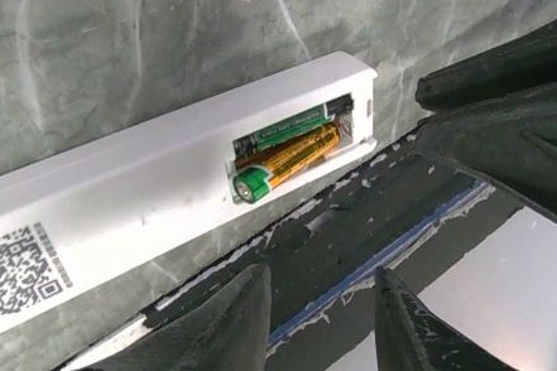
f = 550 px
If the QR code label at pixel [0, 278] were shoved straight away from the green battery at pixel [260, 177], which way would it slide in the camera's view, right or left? left
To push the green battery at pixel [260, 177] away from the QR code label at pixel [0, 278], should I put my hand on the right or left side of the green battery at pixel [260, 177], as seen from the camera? left
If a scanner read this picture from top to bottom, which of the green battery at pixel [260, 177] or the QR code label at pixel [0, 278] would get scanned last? the QR code label
